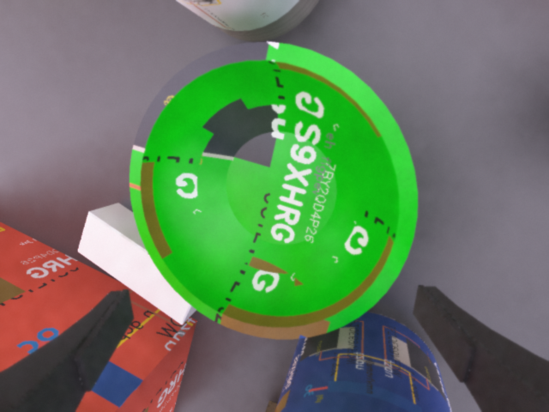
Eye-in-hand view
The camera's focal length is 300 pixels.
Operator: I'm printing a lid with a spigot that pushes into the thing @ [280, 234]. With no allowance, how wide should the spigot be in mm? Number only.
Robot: 92
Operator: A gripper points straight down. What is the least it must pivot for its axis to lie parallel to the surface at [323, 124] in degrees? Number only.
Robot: 46
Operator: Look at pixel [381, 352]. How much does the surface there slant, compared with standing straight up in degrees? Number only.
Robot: 0
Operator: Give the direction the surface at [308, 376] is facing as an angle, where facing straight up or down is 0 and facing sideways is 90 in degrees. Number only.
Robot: 90
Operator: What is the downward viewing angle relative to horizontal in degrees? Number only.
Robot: 68
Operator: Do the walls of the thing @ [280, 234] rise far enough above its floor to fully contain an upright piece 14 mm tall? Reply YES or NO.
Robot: YES.
